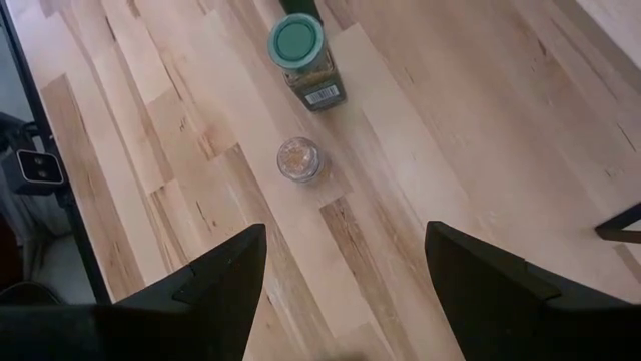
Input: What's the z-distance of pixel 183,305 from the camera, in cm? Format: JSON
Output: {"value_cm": 5.7}
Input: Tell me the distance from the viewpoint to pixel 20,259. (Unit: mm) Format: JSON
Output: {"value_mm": 607}
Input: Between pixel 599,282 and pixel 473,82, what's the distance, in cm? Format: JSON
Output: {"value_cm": 20.7}
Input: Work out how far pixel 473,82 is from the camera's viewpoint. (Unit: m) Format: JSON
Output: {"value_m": 0.317}
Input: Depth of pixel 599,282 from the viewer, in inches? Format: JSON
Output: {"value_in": 10.9}
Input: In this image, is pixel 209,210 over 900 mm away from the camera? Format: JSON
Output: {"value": false}
